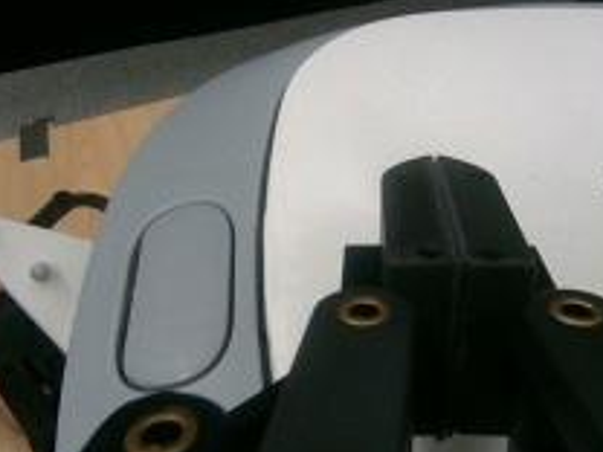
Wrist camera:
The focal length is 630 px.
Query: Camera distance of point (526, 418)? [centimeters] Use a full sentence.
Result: The camera sees point (526, 418) at a depth of 7.7 cm.
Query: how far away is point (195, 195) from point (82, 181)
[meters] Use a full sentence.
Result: Going straight from point (82, 181) to point (195, 195) covers 0.415 m.
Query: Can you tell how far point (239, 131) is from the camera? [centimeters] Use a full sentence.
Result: In this image, the depth of point (239, 131) is roughly 15.2 cm.
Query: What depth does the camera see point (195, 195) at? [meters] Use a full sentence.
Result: The depth of point (195, 195) is 0.140 m.
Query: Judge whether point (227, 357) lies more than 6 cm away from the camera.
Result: Yes.
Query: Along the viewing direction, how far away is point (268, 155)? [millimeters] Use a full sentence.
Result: The range from the camera to point (268, 155) is 148 mm.
